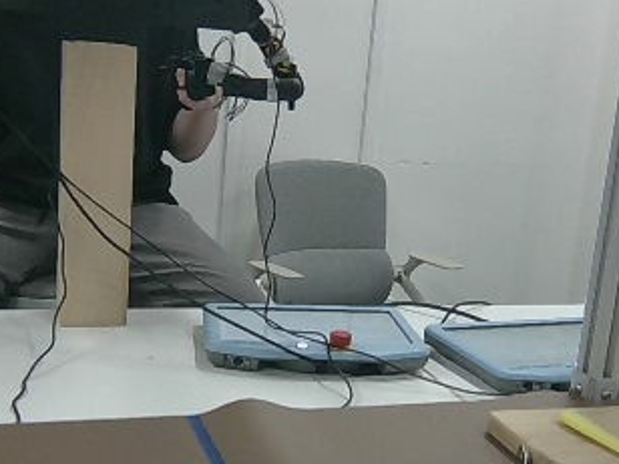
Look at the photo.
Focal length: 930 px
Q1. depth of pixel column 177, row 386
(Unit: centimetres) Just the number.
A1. 112.0

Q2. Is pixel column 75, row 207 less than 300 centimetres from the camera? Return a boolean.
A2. True

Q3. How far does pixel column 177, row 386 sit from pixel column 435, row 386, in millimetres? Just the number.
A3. 327

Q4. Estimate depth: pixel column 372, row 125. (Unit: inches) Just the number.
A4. 111.5

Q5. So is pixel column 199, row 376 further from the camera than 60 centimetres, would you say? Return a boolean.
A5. True

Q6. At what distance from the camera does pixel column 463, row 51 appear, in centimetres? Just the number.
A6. 289.2

